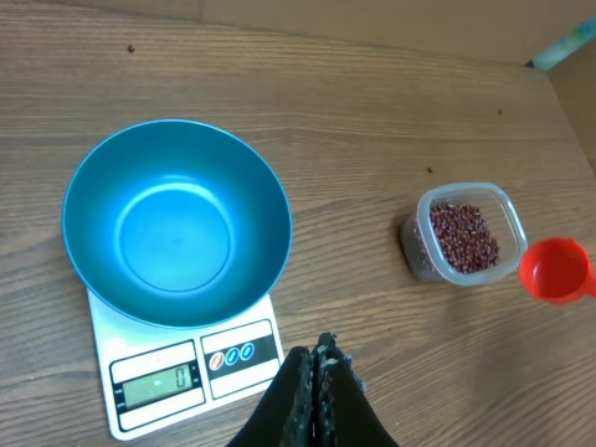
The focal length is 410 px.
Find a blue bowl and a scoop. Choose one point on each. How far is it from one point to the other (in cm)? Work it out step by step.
Blue bowl: pixel (178, 221), depth ≈ 36.3 cm
Scoop: pixel (559, 278), depth ≈ 39.7 cm
Gap across the image ≈ 36.9 cm
Depth gap = 39.7 - 36.3 = 3.4 cm
Straight-line distance = √(gap across the image² + depth gap²) = √(36.9² + 3.4²) = 37.1 cm
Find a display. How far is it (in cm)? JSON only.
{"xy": [159, 385], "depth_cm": 33.1}
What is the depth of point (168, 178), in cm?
36.1
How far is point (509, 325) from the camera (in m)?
0.56
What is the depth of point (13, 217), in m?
0.34
